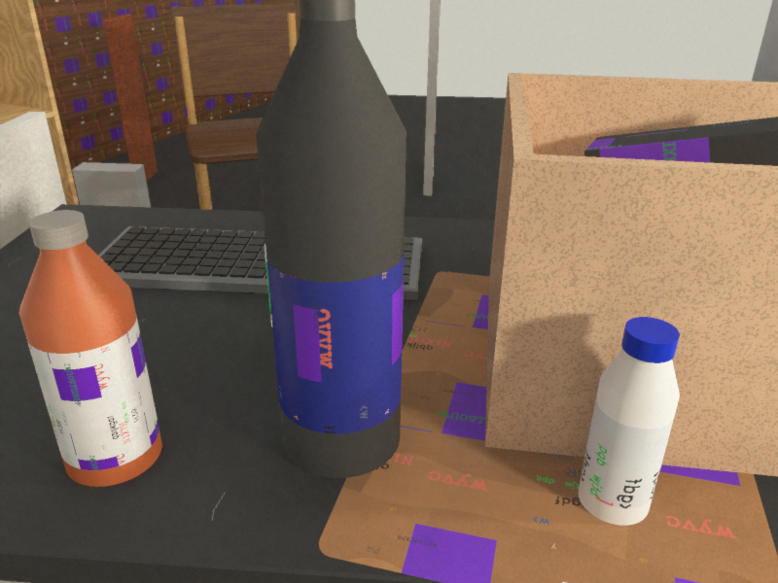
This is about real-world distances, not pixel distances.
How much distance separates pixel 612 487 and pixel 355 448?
0.168 meters

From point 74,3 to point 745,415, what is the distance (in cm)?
352.1

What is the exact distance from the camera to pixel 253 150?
2.159 metres

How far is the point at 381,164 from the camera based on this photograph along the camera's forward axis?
374 millimetres

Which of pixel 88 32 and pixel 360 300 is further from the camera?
pixel 88 32

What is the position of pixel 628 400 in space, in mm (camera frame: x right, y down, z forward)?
(140, 64, 394)

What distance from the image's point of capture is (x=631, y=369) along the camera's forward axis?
15.47 inches

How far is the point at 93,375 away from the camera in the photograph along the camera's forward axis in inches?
16.61

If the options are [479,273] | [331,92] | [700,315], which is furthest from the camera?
[479,273]

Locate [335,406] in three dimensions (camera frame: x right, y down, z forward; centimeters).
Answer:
(-3.5, 7.5, 44.1)

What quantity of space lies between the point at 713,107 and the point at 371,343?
0.397 meters

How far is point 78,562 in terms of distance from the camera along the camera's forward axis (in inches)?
16.32

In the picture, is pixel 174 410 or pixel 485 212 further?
pixel 485 212

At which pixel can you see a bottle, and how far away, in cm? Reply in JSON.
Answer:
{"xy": [335, 248], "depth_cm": 38.6}

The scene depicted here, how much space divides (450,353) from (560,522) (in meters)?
0.203

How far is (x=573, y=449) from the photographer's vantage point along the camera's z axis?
490 mm

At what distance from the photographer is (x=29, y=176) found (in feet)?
2.768

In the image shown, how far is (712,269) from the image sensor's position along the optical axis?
410 mm
